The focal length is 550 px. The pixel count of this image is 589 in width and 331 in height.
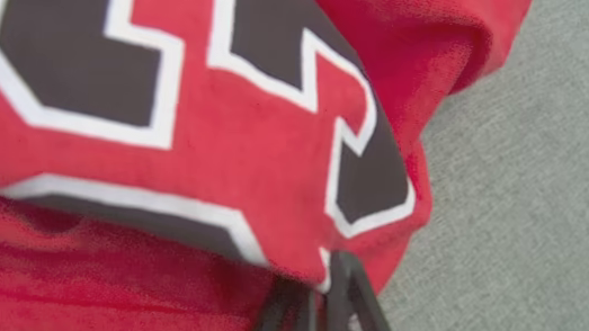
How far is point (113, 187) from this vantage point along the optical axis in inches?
3.00

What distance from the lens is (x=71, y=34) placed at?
79 mm

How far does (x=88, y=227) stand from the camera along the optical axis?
9.2 cm

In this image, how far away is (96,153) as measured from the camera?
2.99 inches

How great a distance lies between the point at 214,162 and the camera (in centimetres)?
8.2

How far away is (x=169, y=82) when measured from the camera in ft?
0.27

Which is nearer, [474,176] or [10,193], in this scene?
[10,193]

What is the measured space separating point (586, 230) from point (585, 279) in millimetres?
18

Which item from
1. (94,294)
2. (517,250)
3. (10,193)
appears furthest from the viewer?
(517,250)

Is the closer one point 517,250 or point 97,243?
point 97,243

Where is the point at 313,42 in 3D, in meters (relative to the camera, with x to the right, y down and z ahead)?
(0.003, -0.021, 0.097)

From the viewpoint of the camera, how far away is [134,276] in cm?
9.8

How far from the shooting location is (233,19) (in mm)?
89

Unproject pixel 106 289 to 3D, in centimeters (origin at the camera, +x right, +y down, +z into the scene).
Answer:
(-3.4, 2.2, 9.7)

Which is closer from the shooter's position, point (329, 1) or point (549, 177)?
point (329, 1)

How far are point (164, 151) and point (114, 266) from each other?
0.097ft

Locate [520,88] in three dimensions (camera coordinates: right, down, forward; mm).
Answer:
(80, -27, 198)

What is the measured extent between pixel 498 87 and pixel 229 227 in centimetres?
14.2

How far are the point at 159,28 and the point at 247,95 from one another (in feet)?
0.05

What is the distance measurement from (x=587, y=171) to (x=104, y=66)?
181mm

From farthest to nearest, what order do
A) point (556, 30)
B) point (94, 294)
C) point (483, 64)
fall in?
point (556, 30) → point (483, 64) → point (94, 294)

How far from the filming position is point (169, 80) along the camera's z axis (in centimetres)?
8.2
